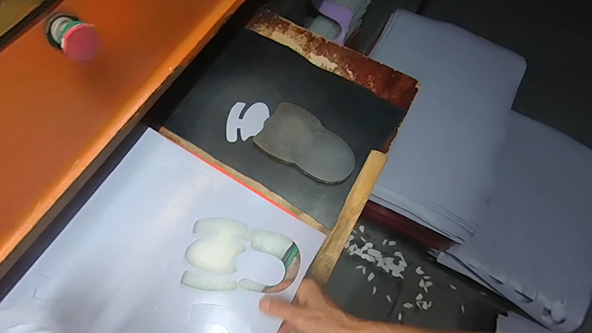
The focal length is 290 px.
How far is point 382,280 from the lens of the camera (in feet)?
4.43

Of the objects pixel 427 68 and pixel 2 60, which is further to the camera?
pixel 427 68

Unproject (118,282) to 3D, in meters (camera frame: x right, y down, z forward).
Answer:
(-0.265, 0.173, 0.435)

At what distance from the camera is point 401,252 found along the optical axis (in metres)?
1.43

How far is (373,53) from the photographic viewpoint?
61.87 inches

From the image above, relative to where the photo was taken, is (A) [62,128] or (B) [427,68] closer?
(A) [62,128]

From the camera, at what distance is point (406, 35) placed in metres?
1.44

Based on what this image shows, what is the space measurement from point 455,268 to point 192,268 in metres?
1.23

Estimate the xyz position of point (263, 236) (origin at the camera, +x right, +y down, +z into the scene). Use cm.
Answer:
(-5.3, 11.4, 47.1)

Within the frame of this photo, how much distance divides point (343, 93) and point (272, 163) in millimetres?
216

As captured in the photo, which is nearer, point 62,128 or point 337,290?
point 62,128

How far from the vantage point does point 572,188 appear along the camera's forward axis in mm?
1605

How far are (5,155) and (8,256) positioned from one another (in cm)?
15.0

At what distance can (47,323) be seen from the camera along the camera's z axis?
0.41 m

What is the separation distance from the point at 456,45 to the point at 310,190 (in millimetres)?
1360

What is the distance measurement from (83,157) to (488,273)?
1.45 meters

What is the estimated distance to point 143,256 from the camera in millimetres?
451

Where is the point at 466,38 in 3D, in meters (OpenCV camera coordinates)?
(0.813, -0.612, 1.394)

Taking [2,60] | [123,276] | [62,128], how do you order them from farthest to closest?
[123,276] → [62,128] → [2,60]

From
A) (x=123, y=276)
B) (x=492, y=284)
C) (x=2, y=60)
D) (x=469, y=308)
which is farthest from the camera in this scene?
(x=469, y=308)

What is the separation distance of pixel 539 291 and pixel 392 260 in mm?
608

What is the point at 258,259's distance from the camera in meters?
0.46

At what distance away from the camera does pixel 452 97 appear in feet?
5.58
